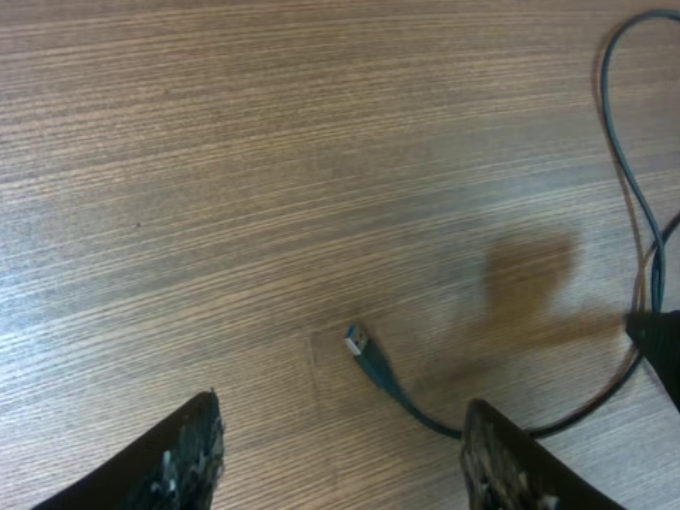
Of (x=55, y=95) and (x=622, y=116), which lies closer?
(x=55, y=95)

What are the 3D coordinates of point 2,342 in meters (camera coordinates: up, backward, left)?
(-0.040, -0.214, 0.157)

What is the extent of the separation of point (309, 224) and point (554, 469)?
0.669ft

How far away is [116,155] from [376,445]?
8.23 inches

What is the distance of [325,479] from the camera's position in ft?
0.828

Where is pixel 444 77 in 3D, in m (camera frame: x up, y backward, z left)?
(0.111, -0.284, -0.065)

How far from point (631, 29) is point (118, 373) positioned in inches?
15.94

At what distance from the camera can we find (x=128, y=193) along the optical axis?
231mm

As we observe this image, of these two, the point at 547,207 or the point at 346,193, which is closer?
the point at 346,193

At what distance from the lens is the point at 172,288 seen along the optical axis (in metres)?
0.235

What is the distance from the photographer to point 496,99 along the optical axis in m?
0.294

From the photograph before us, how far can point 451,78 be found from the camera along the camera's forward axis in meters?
0.285

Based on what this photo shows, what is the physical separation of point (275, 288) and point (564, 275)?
192 mm

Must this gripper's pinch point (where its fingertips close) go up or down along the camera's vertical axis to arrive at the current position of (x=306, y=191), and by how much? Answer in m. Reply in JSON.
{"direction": "up", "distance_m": 0.069}

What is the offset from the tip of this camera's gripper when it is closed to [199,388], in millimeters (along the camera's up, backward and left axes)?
(-35, -141, 73)

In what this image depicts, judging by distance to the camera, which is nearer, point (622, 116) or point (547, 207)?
point (547, 207)

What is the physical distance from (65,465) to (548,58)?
0.369 m

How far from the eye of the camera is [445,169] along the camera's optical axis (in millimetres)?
281

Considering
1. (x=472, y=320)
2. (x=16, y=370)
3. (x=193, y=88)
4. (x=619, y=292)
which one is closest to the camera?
(x=16, y=370)

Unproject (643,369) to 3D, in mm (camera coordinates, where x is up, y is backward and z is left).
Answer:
(-81, -319, -215)

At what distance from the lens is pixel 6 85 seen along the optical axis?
0.718ft

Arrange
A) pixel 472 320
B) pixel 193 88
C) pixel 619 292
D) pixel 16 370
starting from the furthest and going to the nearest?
pixel 619 292 > pixel 472 320 > pixel 193 88 > pixel 16 370

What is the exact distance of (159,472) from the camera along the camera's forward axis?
0.066m

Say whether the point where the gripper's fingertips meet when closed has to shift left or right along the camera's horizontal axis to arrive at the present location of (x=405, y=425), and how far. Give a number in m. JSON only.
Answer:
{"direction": "right", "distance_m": 0.038}

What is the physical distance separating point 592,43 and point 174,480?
1.213 ft

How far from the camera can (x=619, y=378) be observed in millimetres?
312

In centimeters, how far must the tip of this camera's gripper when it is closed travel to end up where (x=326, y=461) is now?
17.7
